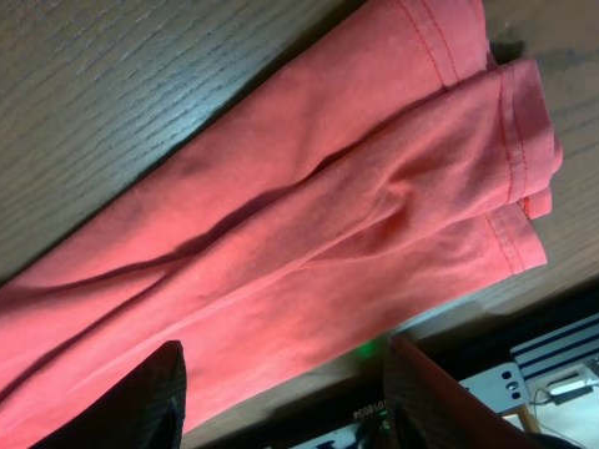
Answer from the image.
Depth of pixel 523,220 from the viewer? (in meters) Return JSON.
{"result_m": 0.219}
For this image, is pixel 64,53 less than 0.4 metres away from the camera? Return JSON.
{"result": true}
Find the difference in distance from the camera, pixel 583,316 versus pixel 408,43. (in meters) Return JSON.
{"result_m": 0.124}
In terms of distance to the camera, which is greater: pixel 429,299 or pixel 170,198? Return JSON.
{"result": "pixel 429,299"}
